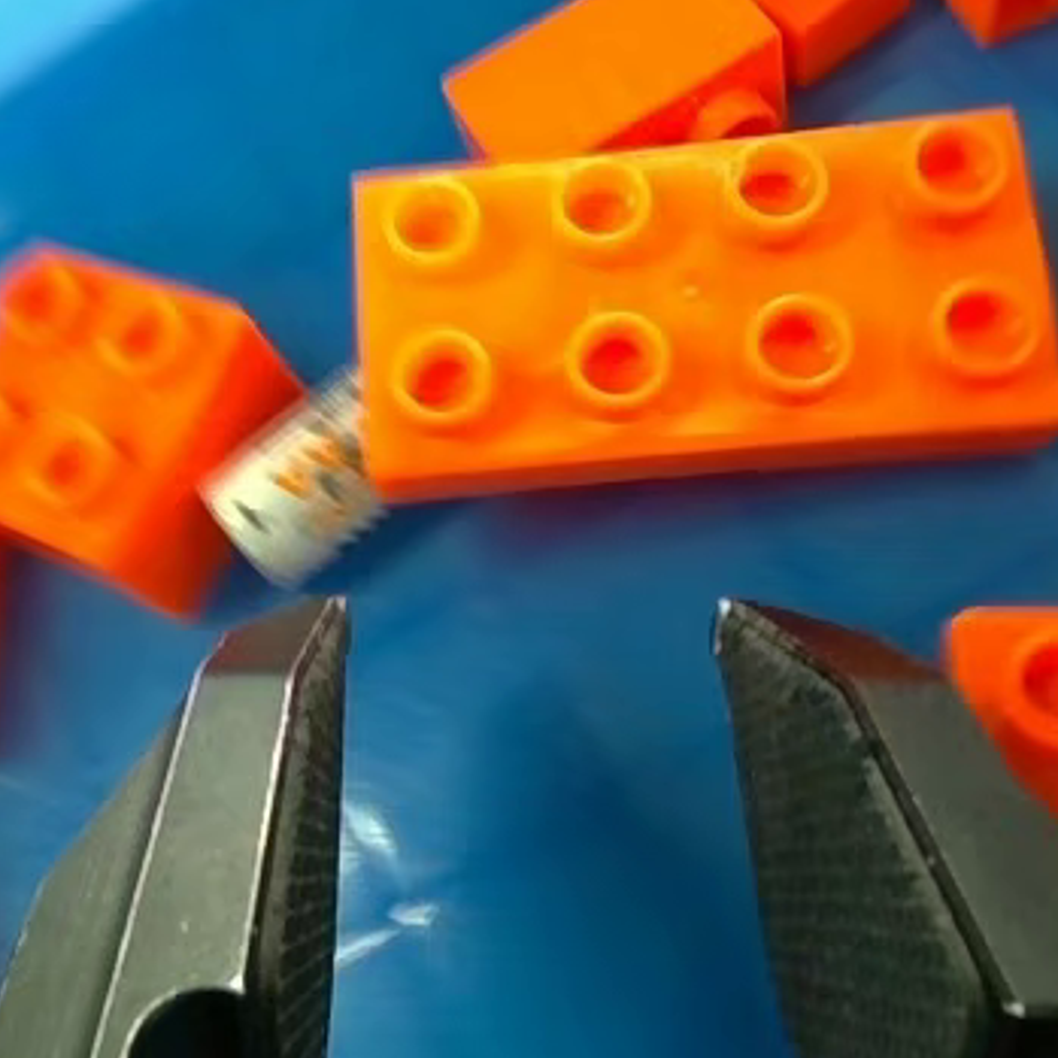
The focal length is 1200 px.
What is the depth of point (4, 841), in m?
0.139
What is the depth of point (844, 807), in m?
0.073
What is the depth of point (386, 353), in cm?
11.6
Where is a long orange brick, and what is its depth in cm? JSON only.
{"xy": [826, 298], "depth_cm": 11.0}
